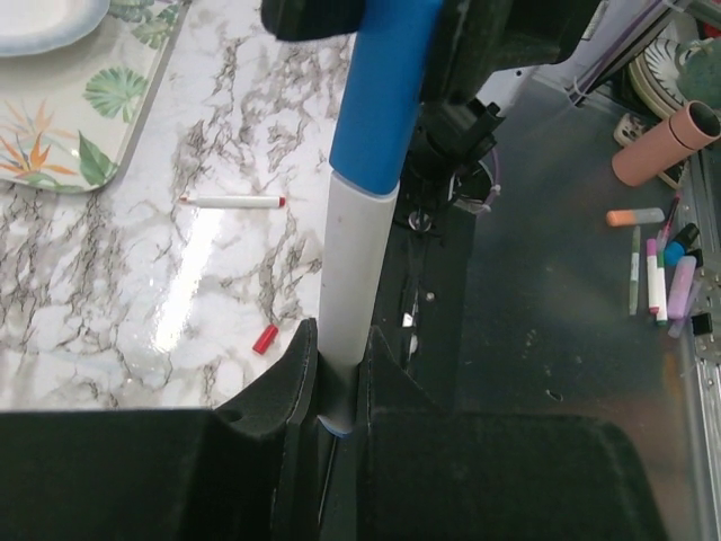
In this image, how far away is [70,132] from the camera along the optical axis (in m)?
0.455

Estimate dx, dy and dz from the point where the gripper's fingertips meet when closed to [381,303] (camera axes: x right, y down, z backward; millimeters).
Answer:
(27, 13, -360)

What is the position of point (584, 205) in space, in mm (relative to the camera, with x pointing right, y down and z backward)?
(338, -108, -672)

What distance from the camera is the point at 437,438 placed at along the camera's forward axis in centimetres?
3.3

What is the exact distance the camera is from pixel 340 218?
0.089m

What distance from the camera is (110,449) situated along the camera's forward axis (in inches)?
1.29

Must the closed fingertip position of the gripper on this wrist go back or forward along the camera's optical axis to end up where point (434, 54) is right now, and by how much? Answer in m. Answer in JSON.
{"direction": "back", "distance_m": 0.080}

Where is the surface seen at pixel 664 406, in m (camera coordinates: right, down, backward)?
(0.407, 0.176, -0.591)

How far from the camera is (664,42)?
31.47 inches

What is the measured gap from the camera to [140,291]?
0.429 metres

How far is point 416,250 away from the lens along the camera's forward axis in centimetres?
54.6

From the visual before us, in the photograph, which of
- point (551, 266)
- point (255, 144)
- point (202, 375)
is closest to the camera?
point (202, 375)

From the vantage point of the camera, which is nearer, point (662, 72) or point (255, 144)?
point (255, 144)

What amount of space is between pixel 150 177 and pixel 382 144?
1.522ft

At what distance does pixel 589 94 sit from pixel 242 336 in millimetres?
723

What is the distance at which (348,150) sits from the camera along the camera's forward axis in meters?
0.081

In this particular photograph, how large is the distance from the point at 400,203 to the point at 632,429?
1.365 feet

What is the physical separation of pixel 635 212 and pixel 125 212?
70.7cm

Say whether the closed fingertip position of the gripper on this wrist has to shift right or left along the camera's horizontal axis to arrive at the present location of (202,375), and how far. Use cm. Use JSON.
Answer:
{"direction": "left", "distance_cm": 14.8}

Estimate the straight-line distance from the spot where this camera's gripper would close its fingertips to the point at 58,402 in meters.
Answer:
0.356

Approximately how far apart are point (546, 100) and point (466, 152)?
0.350 metres

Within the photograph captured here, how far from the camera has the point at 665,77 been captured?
76.1cm

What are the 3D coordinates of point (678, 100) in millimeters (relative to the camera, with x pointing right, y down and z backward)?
(541, -300, -749)

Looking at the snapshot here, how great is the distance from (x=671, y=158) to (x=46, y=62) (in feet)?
2.717

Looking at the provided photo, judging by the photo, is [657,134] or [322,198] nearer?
[322,198]

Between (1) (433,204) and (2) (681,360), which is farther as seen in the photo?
(2) (681,360)

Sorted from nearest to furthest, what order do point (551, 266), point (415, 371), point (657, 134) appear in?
point (415, 371)
point (551, 266)
point (657, 134)
